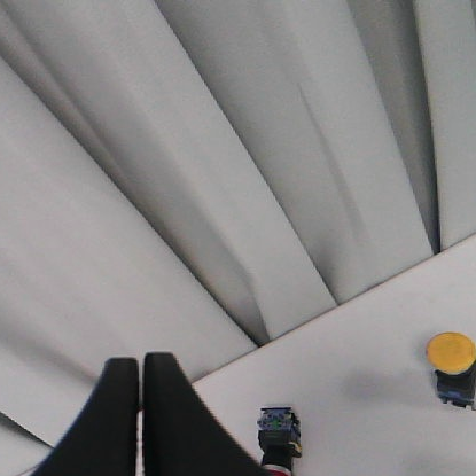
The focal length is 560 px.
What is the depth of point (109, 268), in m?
0.516
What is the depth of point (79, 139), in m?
0.456
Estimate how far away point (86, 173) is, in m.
0.444
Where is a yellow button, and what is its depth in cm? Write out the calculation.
Position in the image: (451, 350)
Endpoints: (436, 367), (466, 337)
Apparent span = √((466 - 436)² + (367 - 337)²) = 42 px
Real span ≈ 3.6 cm
Distance from the camera = focal length · real span / apparent span = 560 · 3.6 / 42 = 48.0 cm
